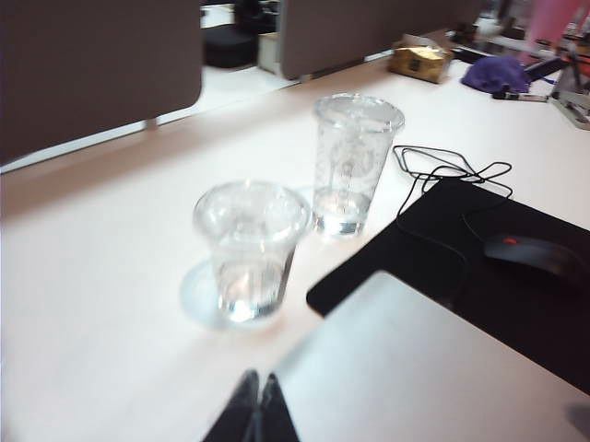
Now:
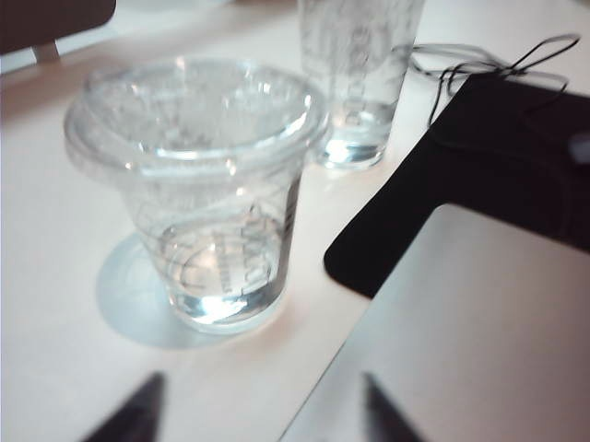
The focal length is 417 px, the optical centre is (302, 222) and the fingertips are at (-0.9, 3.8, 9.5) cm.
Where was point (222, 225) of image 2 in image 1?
[253, 267]
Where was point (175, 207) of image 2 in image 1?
[232, 256]
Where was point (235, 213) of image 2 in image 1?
[260, 261]
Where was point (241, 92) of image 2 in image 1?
[272, 205]
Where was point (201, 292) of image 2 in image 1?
[236, 300]
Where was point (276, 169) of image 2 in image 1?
[282, 247]
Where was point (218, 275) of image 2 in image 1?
[247, 294]
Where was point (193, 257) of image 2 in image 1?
[235, 281]
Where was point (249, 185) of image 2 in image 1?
[268, 254]
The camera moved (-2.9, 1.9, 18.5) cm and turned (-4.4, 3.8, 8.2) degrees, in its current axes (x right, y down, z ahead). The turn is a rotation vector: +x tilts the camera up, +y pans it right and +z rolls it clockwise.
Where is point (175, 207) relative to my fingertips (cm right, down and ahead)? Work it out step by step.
Match in image 1: (232, 256)
Lens distortion: small, but the parallax is too slight for a reliable depth
Depth ~ 14.4 cm
Right of the camera = (x - centre x) * depth / focal length = (175 - 302) * 14.4 / 417 = -4.4 cm
Down from the camera = (y - centre y) * depth / focal length = (207 - 222) * 14.4 / 417 = -0.5 cm
Offset = (right, down, depth) - fingertips = (-4.4, -0.5, 14.4) - (-0.9, 3.8, 9.5) = (-3.5, -4.3, 4.9) cm
Would closing now pinch that exact spot? no
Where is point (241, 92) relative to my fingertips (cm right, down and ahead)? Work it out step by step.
Match in image 1: (272, 205)
Lens distortion: small
Corrected for the turn = (272, 205) rotated by (4.4, -3.8, -8.2) degrees = (239, 179)
Parallax in y = 179 - 92 = 87 px
Pixels from centre = 179 - 222 = -43 px
Depth = (focal length * move down - pixels from centre * move ahead) / parallax = (417 * 1.9 - (-43) * 18.5) / 87 = (792.3 - (-795.5)) / 87 = 1587.8 / 87 = 18.3 cm
Right of the camera = (x - centre x) * depth / focal length = (241 - 302) * 18.3 / 417 = -2.7 cm
Down from the camera = (y - centre y) * depth / focal length = (92 - 222) * 18.3 / 417 = -5.7 cm
Offset = (right, down, depth) - fingertips = (-2.7, -5.7, 18.3) - (-0.9, 3.8, 9.5) = (-1.8, -9.5, 8.8) cm
Would closing now pinch that exact spot? no
